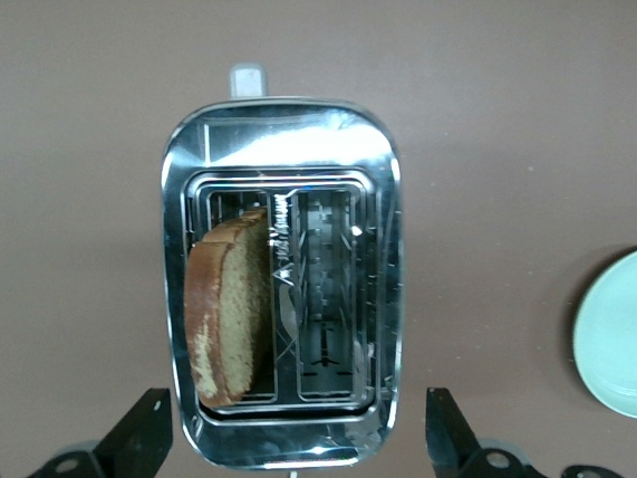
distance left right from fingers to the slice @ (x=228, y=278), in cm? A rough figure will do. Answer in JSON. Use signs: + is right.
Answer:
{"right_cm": -5}
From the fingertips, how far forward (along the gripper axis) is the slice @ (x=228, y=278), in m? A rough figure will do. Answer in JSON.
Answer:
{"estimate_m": 0.08}
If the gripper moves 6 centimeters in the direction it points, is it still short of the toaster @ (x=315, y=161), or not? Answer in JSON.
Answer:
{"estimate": true}
